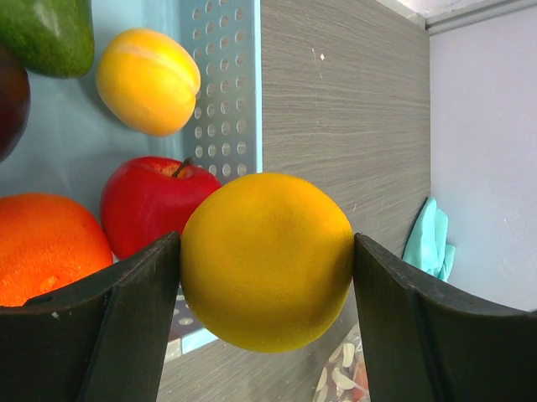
9.6 centimeters wide hole, the yellow-green fruit at x=267, y=244 pass or not
Write 1 for yes and 0 for no. 1
How far off is the yellow-green fruit at x=267, y=244 from whoever took this picture? (in centimetres) 12.0 centimeters.
